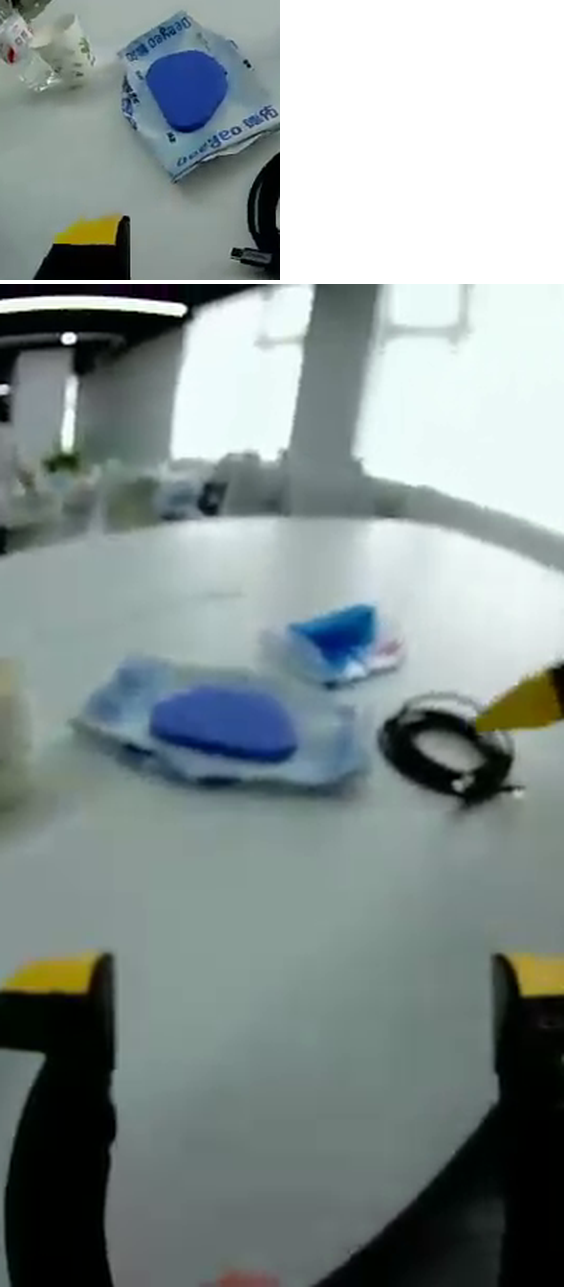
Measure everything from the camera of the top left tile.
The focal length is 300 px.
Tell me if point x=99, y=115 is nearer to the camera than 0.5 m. yep
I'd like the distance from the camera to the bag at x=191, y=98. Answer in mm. About 270 mm.
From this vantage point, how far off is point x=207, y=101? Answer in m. 0.259 m from the camera.
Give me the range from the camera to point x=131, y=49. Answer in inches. 13.9 in, roughly.
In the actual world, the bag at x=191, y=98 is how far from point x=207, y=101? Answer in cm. 1.8 cm or so.
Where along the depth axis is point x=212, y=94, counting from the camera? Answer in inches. Around 10.3 in.
